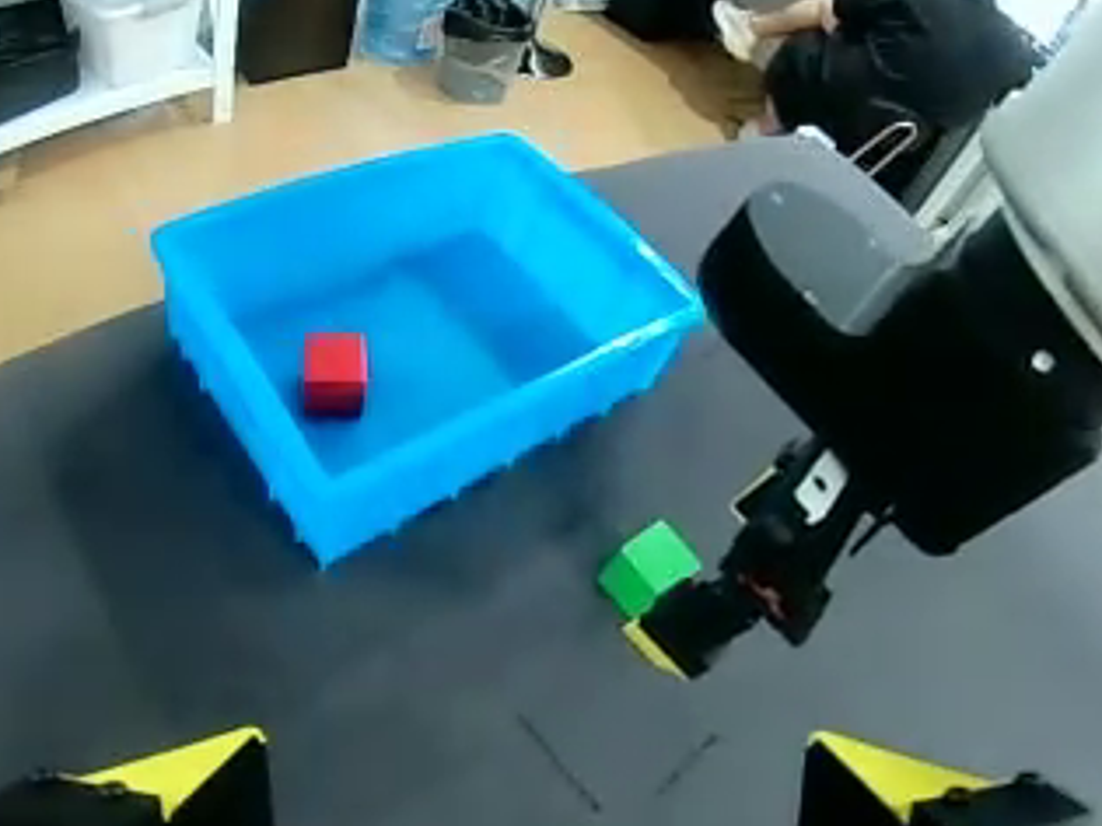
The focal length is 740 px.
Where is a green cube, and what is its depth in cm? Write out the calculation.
Pixel: (648, 565)
Edge pixels: (609, 596), (685, 539)
Span in the image = sqrt((685 - 609)^2 + (596 - 539)^2) = 95 px
True span: about 4.3 cm
Depth = focal length * true span / span in the image = 740 * 4.3 / 95 = 33.5 cm
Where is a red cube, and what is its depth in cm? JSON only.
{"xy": [330, 369], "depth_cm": 32.4}
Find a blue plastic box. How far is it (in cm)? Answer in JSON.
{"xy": [435, 439], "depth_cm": 27.3}
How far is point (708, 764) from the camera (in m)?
0.305
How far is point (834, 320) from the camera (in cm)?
17.2
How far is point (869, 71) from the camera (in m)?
1.521
